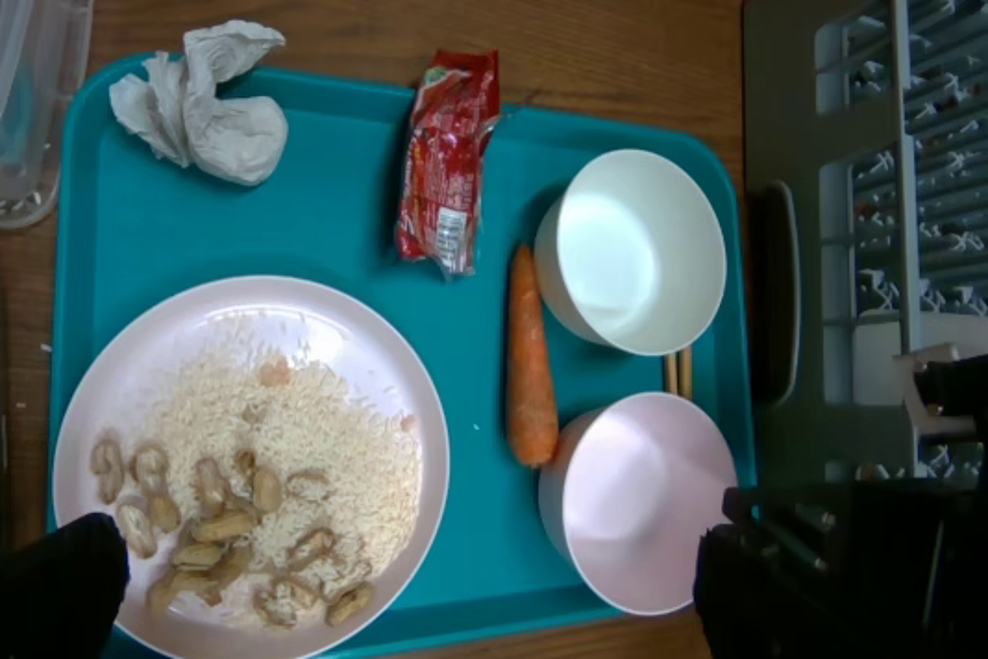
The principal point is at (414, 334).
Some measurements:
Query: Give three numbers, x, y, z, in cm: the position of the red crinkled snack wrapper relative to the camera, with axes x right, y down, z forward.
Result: (2.6, -13.3, 33.8)
